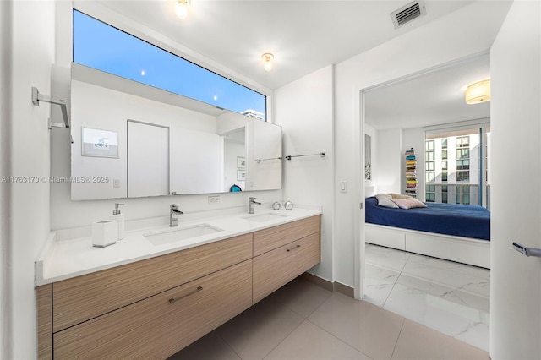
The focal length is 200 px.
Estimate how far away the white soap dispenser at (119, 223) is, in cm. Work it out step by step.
Opposite edges: (117, 202), (118, 240)
Physical size ≈ 22.6 cm
Size in the image = √((118 - 117)² + (240 - 202)²) = 38 px
Distance = focal length × physical size / size in the image = 200 × 22.6 / 38 = 118.9 cm
